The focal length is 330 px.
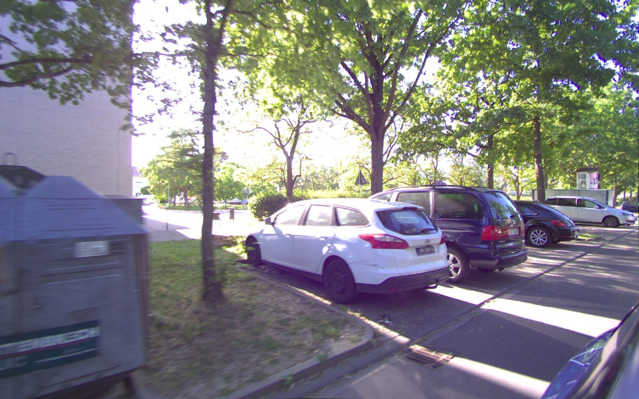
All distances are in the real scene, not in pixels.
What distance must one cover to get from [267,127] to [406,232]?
18153 millimetres

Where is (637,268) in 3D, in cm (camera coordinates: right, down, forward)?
(696, 152, 715)

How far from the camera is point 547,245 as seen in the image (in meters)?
10.6

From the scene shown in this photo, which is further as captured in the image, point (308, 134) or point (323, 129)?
point (308, 134)

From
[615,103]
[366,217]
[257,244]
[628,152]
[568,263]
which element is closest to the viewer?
[366,217]

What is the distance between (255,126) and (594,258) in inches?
620

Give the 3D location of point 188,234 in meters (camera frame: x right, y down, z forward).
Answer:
(-4.94, 1.45, 12.88)

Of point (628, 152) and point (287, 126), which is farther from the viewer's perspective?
point (628, 152)

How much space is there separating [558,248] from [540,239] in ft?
2.78

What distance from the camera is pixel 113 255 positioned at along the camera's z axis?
715 cm

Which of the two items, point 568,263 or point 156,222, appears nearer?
point 568,263

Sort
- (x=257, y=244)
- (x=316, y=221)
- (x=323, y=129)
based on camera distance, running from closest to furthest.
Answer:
1. (x=316, y=221)
2. (x=257, y=244)
3. (x=323, y=129)

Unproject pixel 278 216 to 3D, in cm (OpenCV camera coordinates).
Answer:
(-71, 40, 641)

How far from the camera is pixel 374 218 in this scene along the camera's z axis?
4.59 m

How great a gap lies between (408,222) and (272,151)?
1961 cm

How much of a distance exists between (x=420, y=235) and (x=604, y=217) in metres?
21.4

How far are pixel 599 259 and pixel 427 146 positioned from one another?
48.2ft

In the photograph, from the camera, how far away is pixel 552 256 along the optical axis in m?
8.56

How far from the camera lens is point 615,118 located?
3393 cm

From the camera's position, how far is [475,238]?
5.73 meters

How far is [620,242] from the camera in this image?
1135 centimetres

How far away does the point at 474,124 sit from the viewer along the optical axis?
606 inches

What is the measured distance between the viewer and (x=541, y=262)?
25.7ft
